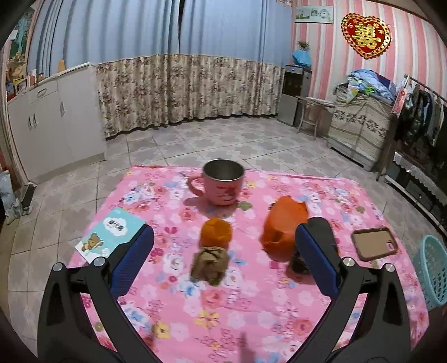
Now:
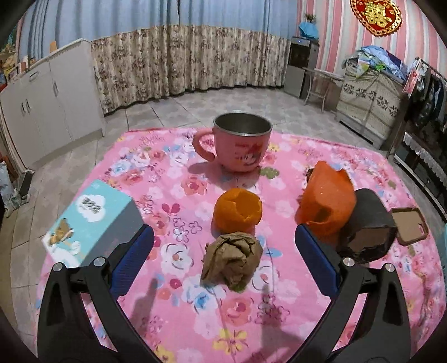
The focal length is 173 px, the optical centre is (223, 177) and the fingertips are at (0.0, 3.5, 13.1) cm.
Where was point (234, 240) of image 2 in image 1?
[211, 250]
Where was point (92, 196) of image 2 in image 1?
[116, 219]
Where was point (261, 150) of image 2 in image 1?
[236, 190]
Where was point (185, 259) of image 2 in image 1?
[180, 263]
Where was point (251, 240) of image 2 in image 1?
[221, 251]
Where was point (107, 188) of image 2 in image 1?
[126, 214]
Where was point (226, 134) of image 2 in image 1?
[210, 179]
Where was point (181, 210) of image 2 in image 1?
[178, 232]
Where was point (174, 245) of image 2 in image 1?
[173, 254]
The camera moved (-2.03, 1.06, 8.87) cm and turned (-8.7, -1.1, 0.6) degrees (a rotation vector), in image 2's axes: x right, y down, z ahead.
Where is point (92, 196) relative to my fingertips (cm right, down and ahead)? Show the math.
Match in image 1: (116, 219)
Lens distortion: too large to triangulate
Depth by eye ≈ 14.4 cm
Right of the camera ≈ -13.9 cm
Down from the camera ≈ 2.0 cm
Offset = (right, down, depth) - fingertips = (-13.9, 2.0, 14.4) - (0.0, 3.5, 13.1) = (-13.9, -1.5, 1.3) cm
Between the fingers? no
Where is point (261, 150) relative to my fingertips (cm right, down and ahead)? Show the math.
Match in image 1: (236, 190)
Lens distortion: small
Without the rotation = (236, 190) rotated by (8.7, 1.1, -0.6) degrees = (239, 164)
Disparity in x = 239 - 261 = -22 px
Pixels from centre = 239 - 223 = 16 px
Depth = (focal length × move right - pixels from centre × move ahead) / disparity = (173 × (-2.03) - 16 × 8.87) / (-22) = (-351.19 - 141.92) / (-22) = -493.11 / (-22) = 22.4 cm
Right of the camera = (x - centre x) × depth / focal length = (261 - 223) × 22.4 / 173 = 4.9 cm
Down from the camera = (y - centre y) × depth / focal length = (150 - 177) × 22.4 / 173 = -3.5 cm
Offset = (right, down, depth) - fingertips = (4.9, -3.5, 22.4) - (0.0, 3.5, 13.1) = (4.9, -7.0, 9.3) cm
Between the fingers? no
